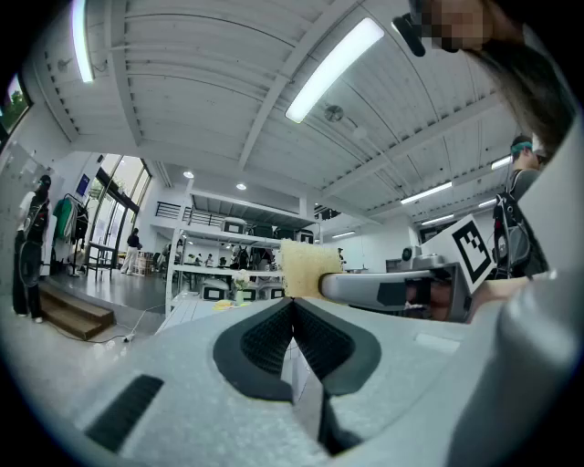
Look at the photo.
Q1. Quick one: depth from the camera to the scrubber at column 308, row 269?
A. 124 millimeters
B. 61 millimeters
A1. A. 124 millimeters

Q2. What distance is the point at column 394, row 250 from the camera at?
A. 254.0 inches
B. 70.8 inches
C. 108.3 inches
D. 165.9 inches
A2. D. 165.9 inches

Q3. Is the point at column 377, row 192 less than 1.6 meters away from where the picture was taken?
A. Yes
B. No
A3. B. No

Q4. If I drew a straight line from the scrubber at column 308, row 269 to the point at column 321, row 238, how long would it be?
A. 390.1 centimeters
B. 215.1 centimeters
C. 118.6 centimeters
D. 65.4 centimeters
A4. B. 215.1 centimeters

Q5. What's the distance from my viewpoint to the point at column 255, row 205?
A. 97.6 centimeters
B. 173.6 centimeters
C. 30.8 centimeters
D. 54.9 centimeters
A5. B. 173.6 centimeters

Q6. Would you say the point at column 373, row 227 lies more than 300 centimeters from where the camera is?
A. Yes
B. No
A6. A. Yes

